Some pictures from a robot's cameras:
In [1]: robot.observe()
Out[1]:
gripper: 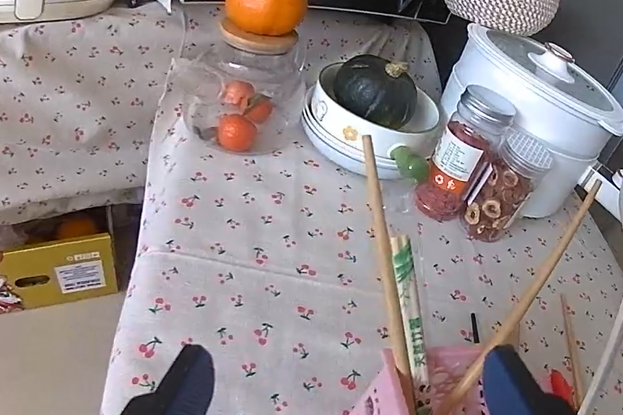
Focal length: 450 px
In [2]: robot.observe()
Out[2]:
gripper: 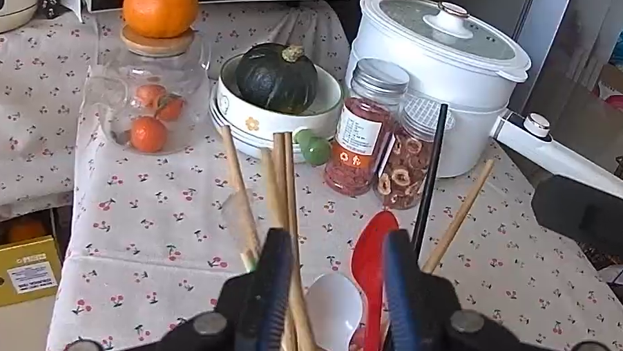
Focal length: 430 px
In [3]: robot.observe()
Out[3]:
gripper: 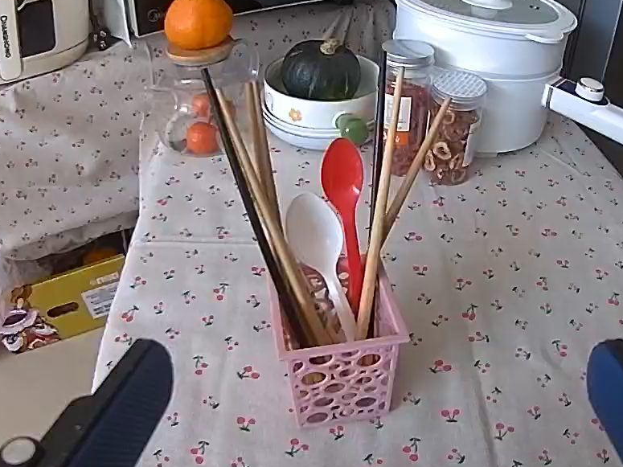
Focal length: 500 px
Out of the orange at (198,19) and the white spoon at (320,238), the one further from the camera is the orange.
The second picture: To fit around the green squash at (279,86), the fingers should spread 10 centimetres.
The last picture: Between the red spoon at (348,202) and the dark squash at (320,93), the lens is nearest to the red spoon.
